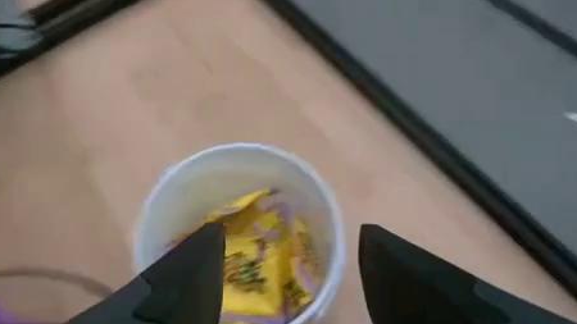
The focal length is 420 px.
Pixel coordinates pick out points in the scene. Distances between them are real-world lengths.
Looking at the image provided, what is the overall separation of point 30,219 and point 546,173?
1.394 meters

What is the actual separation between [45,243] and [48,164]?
0.098m

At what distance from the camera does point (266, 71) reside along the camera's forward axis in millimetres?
503

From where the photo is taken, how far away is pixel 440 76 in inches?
60.19

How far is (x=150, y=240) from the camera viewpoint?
30.1 centimetres

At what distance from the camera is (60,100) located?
50.4 centimetres

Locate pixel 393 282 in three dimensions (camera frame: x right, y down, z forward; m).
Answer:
(0.021, 0.025, 0.087)

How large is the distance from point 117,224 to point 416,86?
130.3 centimetres

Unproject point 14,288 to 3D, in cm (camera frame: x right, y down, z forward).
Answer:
(-27.6, 12.8, 39.3)

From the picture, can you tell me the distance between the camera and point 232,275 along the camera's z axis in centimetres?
30.7

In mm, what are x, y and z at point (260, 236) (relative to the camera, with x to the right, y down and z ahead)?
(-21, 55, 305)

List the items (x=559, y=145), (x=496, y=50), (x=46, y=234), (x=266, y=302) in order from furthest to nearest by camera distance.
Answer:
(x=496, y=50), (x=559, y=145), (x=46, y=234), (x=266, y=302)

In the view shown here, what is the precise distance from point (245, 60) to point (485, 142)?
111.2 cm

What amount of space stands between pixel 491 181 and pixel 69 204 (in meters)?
0.430

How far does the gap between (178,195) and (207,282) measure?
0.842ft

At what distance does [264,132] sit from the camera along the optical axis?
0.462 meters

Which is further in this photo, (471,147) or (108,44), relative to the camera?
(471,147)

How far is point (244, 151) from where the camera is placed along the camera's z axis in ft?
1.062

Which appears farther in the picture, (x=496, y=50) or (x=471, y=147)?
(x=496, y=50)

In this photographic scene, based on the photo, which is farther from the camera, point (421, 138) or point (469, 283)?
point (421, 138)

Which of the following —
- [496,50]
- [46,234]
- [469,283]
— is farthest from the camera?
[496,50]

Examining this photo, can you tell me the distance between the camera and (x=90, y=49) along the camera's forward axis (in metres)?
0.542

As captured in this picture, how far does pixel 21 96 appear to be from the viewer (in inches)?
20.17
